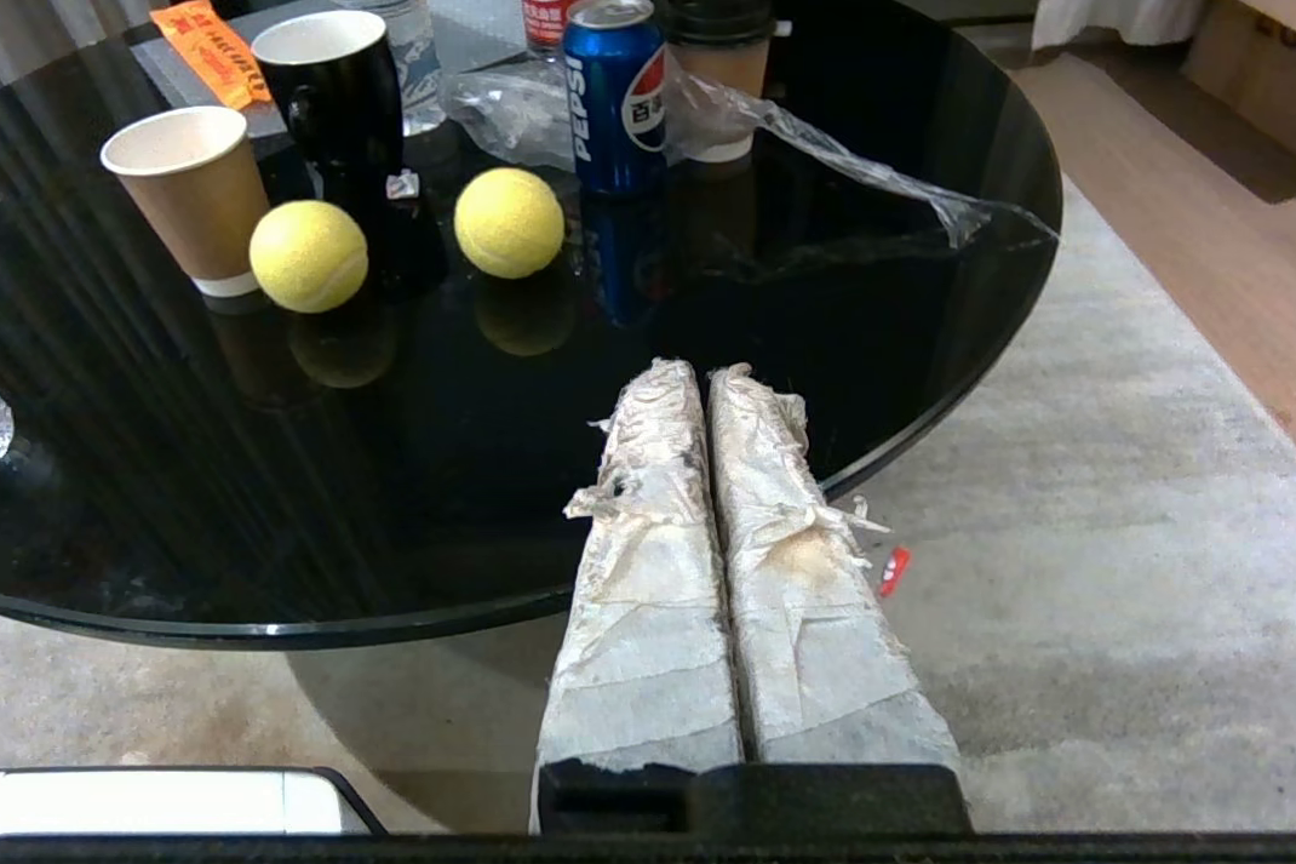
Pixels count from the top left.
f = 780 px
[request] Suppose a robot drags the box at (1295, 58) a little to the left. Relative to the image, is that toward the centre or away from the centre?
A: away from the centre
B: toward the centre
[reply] B
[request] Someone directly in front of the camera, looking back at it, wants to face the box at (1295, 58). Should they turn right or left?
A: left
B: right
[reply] A
